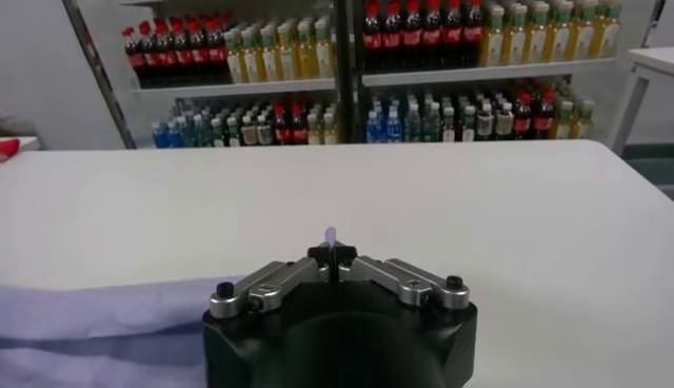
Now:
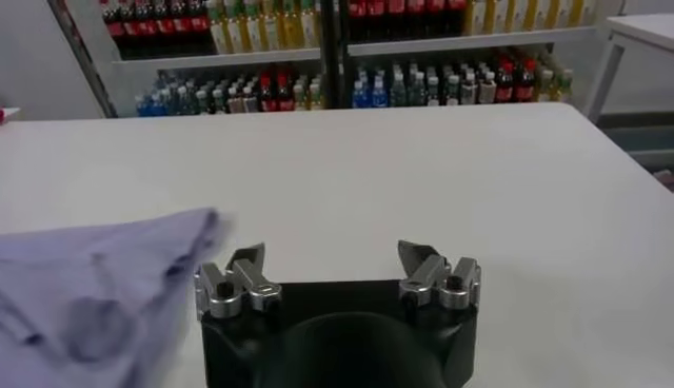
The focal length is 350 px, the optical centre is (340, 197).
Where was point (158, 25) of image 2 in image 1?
[177, 56]
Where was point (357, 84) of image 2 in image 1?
[371, 114]
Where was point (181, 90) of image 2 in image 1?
[197, 117]
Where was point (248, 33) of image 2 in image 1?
[263, 63]
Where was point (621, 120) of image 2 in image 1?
[647, 151]
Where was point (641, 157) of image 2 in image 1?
[671, 191]
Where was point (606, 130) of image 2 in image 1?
[632, 162]
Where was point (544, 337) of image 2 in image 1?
out of view
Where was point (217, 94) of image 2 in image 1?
[231, 122]
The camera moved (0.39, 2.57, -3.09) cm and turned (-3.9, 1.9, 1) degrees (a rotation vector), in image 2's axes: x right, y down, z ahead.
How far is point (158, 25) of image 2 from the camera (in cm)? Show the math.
In image 1: (177, 56)
Lens distortion: small
Corrected for the turn = (177, 56) rotated by (3.9, -1.9, -1) degrees = (155, 28)
Disparity in x = 155 − 158 = -3 px, too small to triangulate
Depth by eye ≈ 137.3 cm
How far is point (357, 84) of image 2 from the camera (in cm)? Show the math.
In image 1: (371, 114)
Lens distortion: small
Corrected for the turn = (371, 114) rotated by (3.9, -1.9, -1) degrees = (358, 88)
Disparity in y = 88 − 84 = 4 px, too small to triangulate
Depth by eye ≈ 143.7 cm
